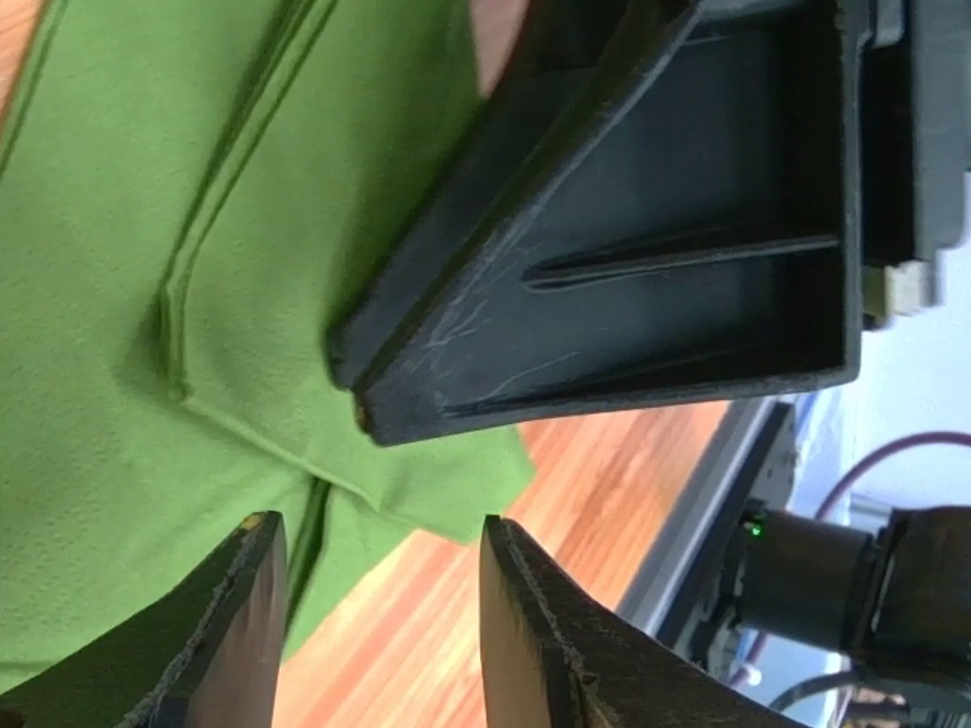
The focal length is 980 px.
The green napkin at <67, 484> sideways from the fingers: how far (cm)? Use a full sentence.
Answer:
The left-right offset of the green napkin at <67, 484> with respect to the end effector is 5.2 cm left.
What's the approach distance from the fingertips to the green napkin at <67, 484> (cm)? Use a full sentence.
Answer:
The remaining forward travel before the fingers are even with the green napkin at <67, 484> is 1.3 cm.
